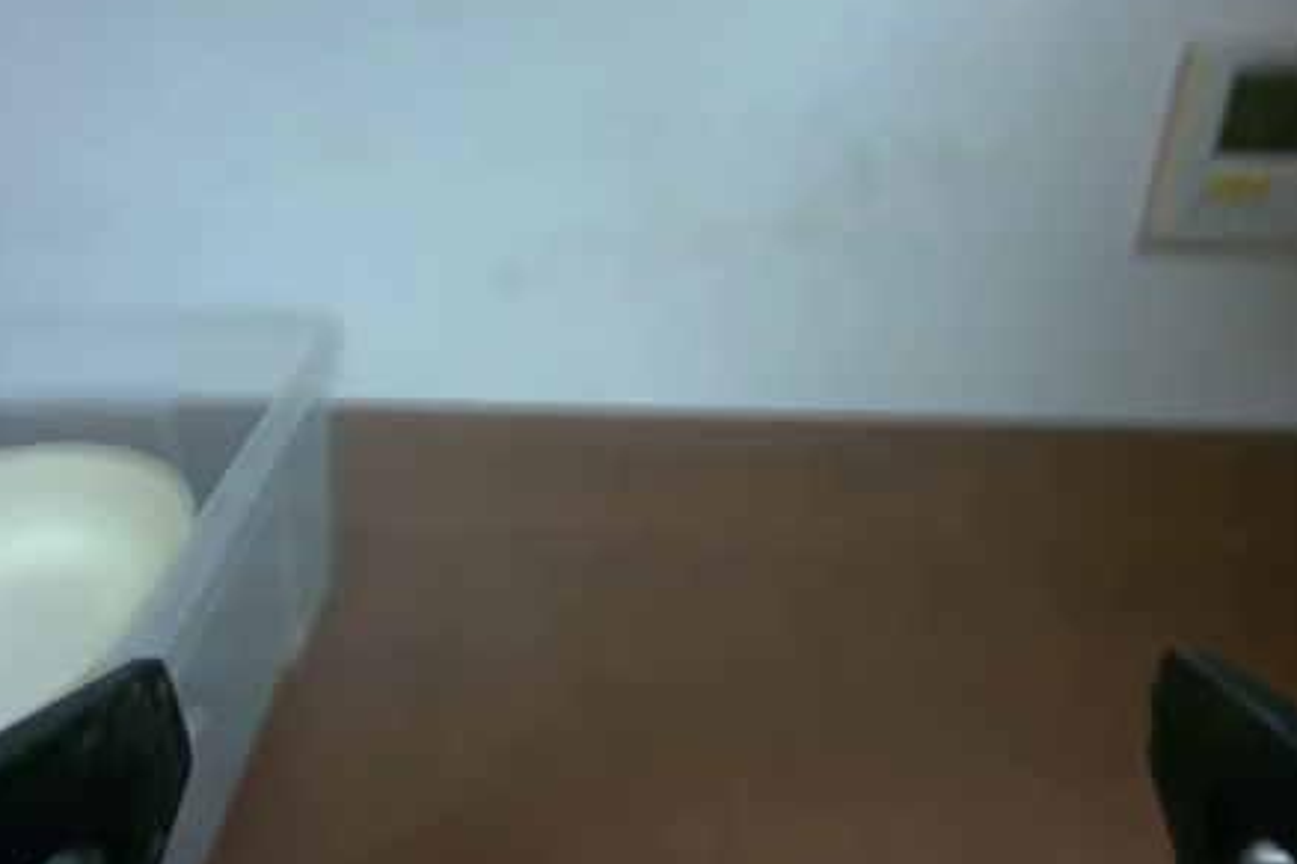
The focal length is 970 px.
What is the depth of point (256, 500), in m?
0.336
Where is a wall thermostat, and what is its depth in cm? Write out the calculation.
Position in the image: (1268, 135)
Endpoints: (1273, 43), (1273, 241)
Size in the image = 241 - 43 = 198 px
Physical size ≈ 12.6 cm
Distance = focal length * physical size / size in the image = 970 * 12.6 / 198 = 61.7 cm
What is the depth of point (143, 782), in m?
0.088
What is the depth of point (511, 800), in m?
0.377
